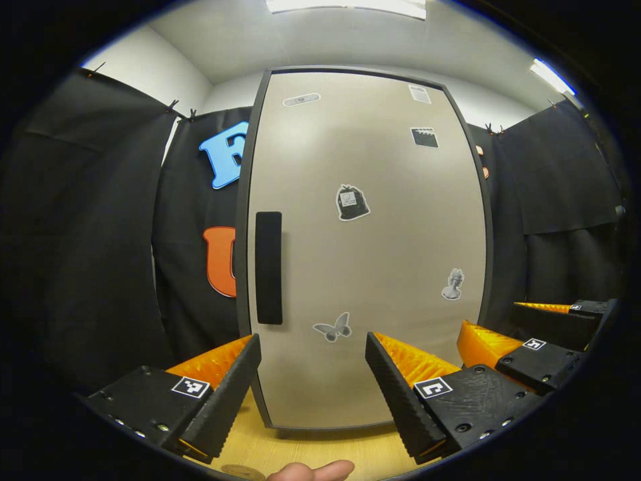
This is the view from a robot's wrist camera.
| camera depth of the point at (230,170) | 75cm |
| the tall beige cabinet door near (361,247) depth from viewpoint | 24cm |
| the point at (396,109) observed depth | 25cm |
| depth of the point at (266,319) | 22cm |
